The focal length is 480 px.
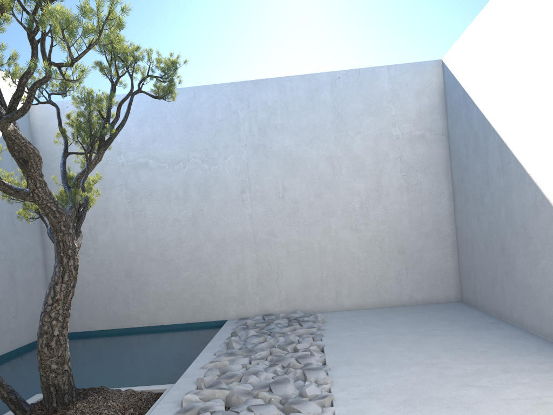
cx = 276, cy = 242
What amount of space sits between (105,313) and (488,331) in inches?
164

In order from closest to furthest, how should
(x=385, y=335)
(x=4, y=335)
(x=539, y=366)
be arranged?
(x=539, y=366)
(x=385, y=335)
(x=4, y=335)

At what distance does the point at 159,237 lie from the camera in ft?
18.5

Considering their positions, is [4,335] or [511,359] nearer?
[511,359]

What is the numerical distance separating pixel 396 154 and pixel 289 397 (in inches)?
139

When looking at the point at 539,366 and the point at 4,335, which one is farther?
the point at 4,335

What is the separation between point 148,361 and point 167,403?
1350mm

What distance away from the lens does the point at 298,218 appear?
18.2 ft

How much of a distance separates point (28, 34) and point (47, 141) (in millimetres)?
4179

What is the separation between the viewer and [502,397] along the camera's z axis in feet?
8.28

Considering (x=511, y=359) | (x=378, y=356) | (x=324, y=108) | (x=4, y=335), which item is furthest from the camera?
(x=324, y=108)

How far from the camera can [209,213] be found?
18.4 ft

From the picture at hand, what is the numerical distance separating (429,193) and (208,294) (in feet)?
9.24

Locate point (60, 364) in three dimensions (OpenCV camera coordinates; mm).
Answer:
(-1198, 677, 2646)

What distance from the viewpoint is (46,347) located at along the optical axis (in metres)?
2.60

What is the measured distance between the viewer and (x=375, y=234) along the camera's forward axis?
5.50 meters

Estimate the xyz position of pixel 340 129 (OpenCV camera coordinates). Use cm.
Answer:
(74, -129, 549)

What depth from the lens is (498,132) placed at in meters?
4.09

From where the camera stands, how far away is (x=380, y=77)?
5.45 meters

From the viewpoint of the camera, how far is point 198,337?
16.4ft

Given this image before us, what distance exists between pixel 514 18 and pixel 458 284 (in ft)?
9.39

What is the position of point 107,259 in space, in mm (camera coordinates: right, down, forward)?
(-2014, 208, 5681)

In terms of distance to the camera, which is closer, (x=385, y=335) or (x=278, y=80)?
(x=385, y=335)
